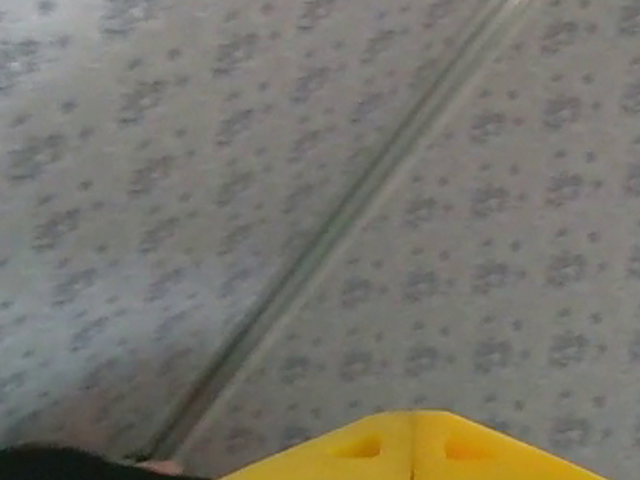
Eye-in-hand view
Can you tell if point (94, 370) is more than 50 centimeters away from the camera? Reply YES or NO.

YES

